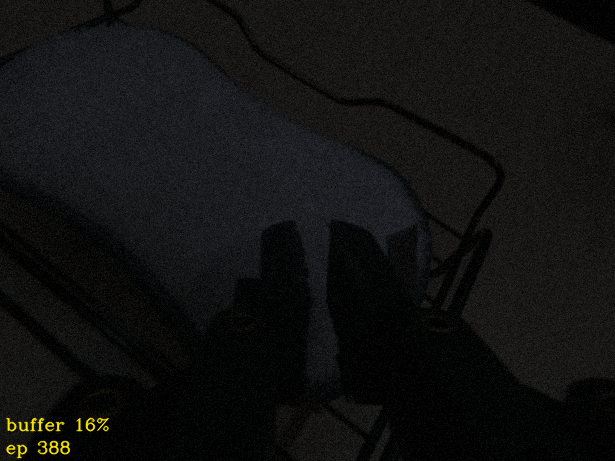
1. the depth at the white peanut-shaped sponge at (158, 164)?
12.8 cm
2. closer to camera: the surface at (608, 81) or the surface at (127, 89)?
the surface at (127, 89)
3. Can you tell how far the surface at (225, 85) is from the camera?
15.4 cm
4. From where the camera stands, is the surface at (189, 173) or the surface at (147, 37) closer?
the surface at (189, 173)
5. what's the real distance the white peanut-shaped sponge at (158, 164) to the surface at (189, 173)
1.0 cm
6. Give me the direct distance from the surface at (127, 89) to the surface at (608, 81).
37.9 cm
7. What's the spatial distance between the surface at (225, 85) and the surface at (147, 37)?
3.8 cm
